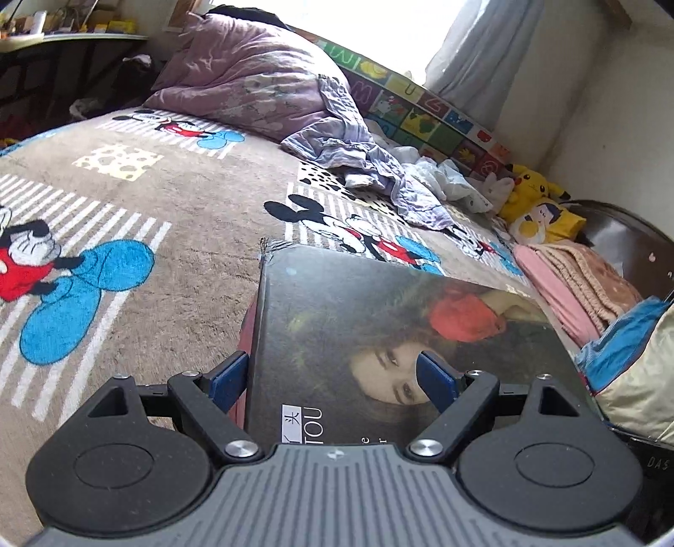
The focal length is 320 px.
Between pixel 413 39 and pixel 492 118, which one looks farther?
pixel 492 118

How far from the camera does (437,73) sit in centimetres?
121.5

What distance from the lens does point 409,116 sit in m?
1.377

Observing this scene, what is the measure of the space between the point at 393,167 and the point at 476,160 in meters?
0.920

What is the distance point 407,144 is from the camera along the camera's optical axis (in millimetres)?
1495

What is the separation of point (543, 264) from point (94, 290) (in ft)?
3.957

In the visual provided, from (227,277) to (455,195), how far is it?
1.146 metres

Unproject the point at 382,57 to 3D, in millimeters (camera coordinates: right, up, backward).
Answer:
(231, 1065, -1215)

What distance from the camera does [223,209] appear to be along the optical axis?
0.446m

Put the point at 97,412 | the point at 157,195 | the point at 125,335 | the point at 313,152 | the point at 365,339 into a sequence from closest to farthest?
the point at 97,412 < the point at 365,339 < the point at 125,335 < the point at 157,195 < the point at 313,152

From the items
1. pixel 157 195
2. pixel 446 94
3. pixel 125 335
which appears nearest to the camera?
pixel 125 335

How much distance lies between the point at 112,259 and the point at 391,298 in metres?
0.282

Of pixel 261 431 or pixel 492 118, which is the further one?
pixel 492 118

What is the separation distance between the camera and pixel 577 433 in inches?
1.99

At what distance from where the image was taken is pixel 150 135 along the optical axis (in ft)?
1.811

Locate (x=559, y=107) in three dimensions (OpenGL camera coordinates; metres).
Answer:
(1.375, 1.056, -1.340)

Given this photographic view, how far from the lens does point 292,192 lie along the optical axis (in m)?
0.616

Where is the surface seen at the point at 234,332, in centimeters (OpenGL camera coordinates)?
(-9.5, -4.9, -28.5)

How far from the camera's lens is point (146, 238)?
32.2 centimetres

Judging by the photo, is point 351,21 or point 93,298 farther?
point 351,21

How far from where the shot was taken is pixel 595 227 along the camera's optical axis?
42.99 inches

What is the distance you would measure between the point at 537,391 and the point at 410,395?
6.9 centimetres

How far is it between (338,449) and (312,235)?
1.470 feet
